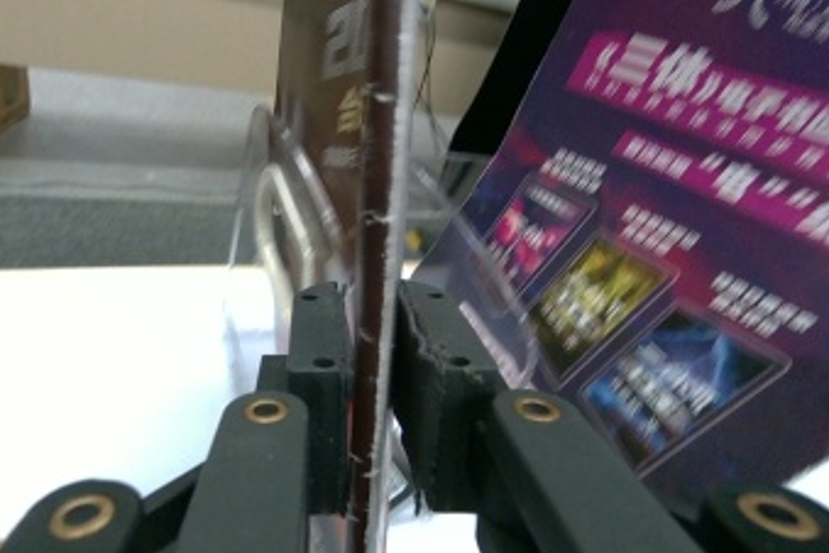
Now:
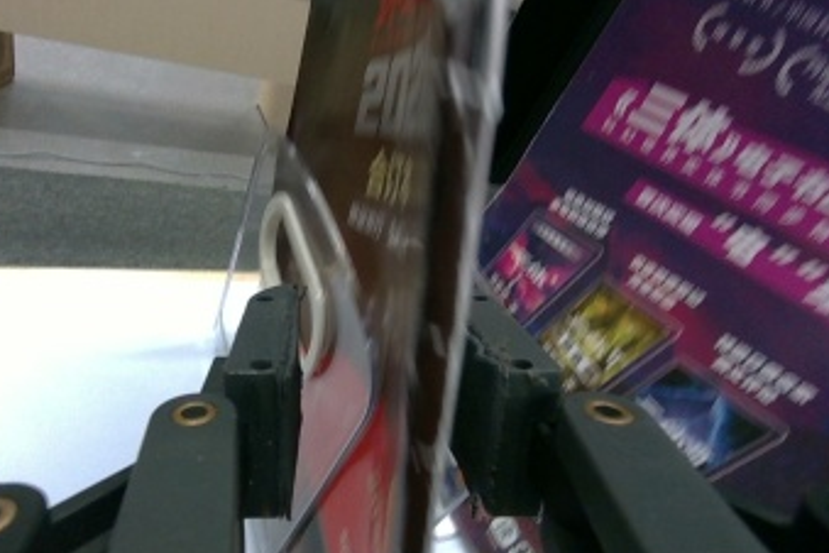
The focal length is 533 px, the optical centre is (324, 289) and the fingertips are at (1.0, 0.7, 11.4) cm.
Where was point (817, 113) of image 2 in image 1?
[794, 41]
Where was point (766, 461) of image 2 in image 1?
[770, 393]
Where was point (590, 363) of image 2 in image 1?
[590, 317]
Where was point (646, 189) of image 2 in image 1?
[634, 140]
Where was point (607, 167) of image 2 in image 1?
[594, 123]
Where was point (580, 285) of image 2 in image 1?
[576, 242]
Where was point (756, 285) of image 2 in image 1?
[749, 219]
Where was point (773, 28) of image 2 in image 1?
out of view
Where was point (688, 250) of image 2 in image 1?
[679, 194]
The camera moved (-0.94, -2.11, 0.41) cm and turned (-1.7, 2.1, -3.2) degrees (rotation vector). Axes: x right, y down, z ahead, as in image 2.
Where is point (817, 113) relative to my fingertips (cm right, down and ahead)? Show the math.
In image 1: (794, 41)
Lens distortion: small
Without the rotation = (794, 41) rotated by (1.7, -2.1, 3.2) degrees = (779, 55)
Shift in y = 55 - 113 = -58 px
Pixels from centre = 55 - 289 = -234 px
Depth = (focal length * move down - pixels from centre * move ahead) / shift = (533 * (-2.11) - (-234) * 0.41) / (-58) = (-1124.63 - (-95.94)) / (-58) = -1028.69 / (-58) = 17.7 cm
Right of the camera ≈ 16.6 cm
Down from the camera ≈ -5.9 cm
From the fingertips = (right, down, depth) - fingertips = (16.6, -5.9, 17.7) - (1.0, 0.7, 11.4) = (15.6, -6.6, 6.3) cm
Is that point where the fingertips would close? no
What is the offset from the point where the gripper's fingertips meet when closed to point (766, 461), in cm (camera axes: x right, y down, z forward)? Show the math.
In image 1: (770, 393)
Lens distortion: small
Without the rotation = (770, 393) rotated by (1.7, -2.1, 3.2) degrees = (730, 397)
Shift in y = 397 - 461 = -64 px
Pixels from centre = 397 - 289 = 108 px
Depth = (focal length * move down - pixels from centre * move ahead) / shift = (533 * (-2.11) - 108 * 0.41) / (-64) = (-1124.63 - 44.28) / (-64) = -1168.91 / (-64) = 18.3 cm
Right of the camera ≈ 15.4 cm
Down from the camera ≈ 6.0 cm
From the fingertips = (right, down, depth) - fingertips = (15.4, 6.0, 18.3) - (1.0, 0.7, 11.4) = (14.4, 5.3, 6.9) cm
Is that point where the fingertips would close? no
